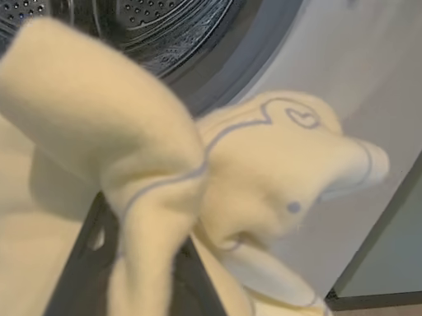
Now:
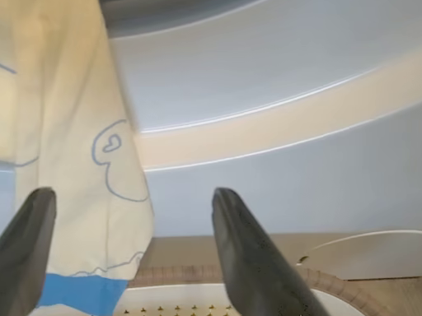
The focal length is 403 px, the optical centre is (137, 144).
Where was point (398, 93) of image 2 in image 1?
hidden
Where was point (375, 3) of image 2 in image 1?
hidden
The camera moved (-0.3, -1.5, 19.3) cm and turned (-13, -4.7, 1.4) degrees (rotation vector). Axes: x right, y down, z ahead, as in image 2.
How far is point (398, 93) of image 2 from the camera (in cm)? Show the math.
Match in image 1: hidden, so can't triangulate
Depth by eye ≈ 18.1 cm
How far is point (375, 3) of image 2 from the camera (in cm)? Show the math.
Match in image 1: hidden, so can't triangulate
Depth by eye ≈ 15.5 cm
